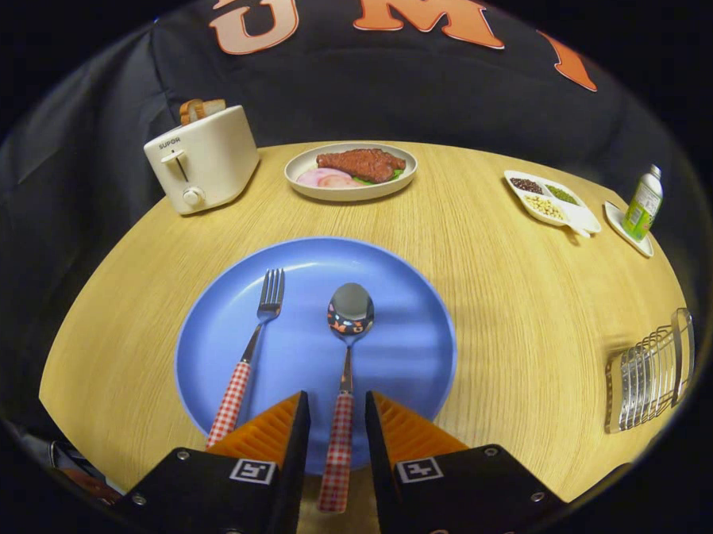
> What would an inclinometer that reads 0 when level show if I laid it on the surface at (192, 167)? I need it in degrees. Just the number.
89
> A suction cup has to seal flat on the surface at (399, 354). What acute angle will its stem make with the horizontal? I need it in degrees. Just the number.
81
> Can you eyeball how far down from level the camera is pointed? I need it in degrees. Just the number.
50
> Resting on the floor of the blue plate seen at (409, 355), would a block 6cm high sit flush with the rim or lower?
No.
